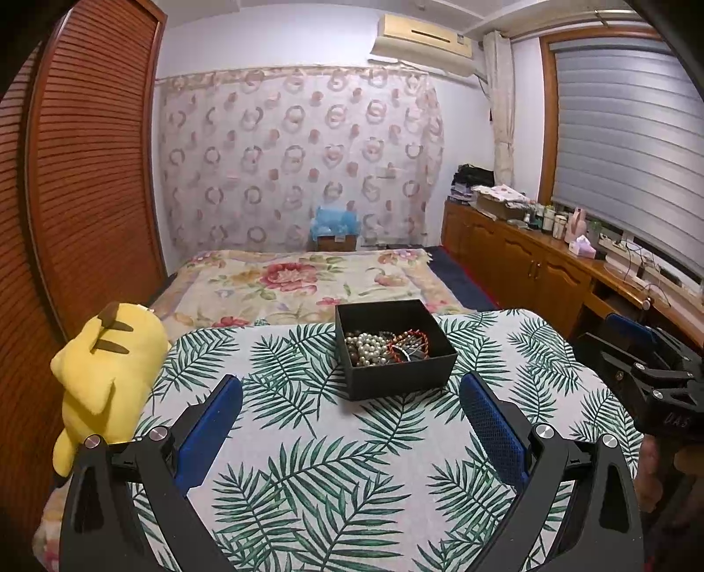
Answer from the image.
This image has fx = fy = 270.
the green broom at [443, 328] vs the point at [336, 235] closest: no green broom in view
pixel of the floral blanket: [299, 281]
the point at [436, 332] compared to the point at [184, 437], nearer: point at [184, 437]
